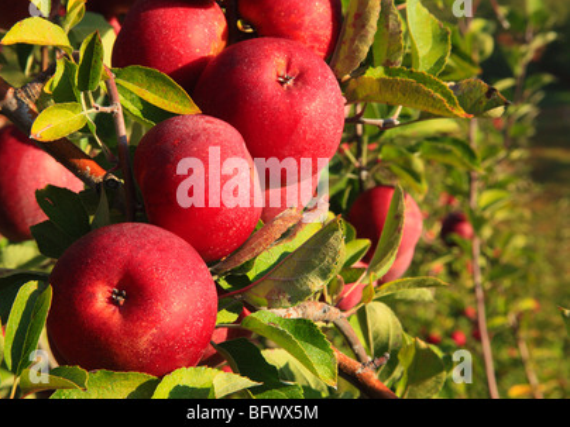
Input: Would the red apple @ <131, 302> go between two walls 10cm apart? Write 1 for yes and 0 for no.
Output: 1
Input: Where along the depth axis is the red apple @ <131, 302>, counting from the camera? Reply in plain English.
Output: The red apple @ <131, 302> has a depth from the camera of 45.1cm.
